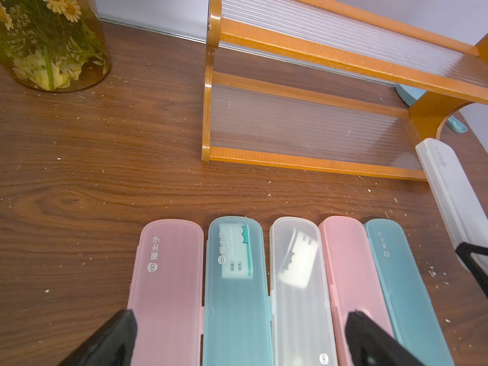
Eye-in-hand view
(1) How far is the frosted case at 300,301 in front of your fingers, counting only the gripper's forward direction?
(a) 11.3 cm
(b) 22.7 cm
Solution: a
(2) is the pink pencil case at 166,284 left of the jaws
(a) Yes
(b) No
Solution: a
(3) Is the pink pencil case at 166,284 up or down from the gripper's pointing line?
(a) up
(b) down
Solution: b
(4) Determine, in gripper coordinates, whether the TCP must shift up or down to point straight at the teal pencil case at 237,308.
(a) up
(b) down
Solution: b
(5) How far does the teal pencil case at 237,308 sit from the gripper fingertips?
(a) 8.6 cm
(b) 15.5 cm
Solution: b
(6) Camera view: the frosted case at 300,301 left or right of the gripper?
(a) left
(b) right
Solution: b
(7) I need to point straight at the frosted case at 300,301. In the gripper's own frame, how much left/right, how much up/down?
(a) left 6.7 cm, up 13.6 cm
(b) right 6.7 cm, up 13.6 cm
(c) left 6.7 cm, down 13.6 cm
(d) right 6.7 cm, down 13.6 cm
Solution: d
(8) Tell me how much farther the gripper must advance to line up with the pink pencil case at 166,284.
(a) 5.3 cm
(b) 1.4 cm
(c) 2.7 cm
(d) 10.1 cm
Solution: d
